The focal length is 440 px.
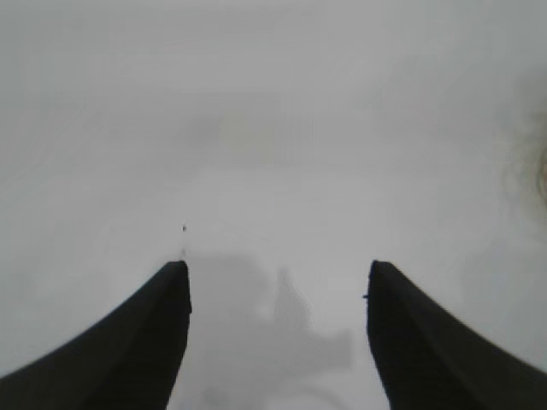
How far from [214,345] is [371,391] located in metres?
0.121

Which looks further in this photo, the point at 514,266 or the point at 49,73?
the point at 49,73

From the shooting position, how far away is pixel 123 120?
1.281 ft

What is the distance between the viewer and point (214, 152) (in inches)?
14.91

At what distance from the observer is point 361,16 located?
1.340 ft

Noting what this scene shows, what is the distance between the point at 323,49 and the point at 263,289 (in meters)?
0.219

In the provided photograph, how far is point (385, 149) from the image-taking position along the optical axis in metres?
0.371

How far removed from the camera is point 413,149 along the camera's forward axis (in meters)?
0.370

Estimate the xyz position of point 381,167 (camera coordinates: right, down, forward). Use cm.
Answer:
(8.5, -2.1, 36.7)

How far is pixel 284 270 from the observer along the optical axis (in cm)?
34.8

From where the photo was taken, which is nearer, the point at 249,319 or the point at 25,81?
the point at 249,319

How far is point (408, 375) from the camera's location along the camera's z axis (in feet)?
0.302

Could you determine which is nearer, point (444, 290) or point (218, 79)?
point (444, 290)

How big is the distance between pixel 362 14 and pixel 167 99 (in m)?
0.195

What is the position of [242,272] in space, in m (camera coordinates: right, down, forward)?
(-0.029, 0.062, 0.350)

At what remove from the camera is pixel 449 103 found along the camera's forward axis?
1.246 feet

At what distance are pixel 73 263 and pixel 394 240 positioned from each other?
0.259 m

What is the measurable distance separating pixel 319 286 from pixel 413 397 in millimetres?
257

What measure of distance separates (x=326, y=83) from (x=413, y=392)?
0.333 metres

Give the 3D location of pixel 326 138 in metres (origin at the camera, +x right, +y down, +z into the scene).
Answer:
(0.041, -0.047, 0.377)

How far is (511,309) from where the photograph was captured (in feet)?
1.092
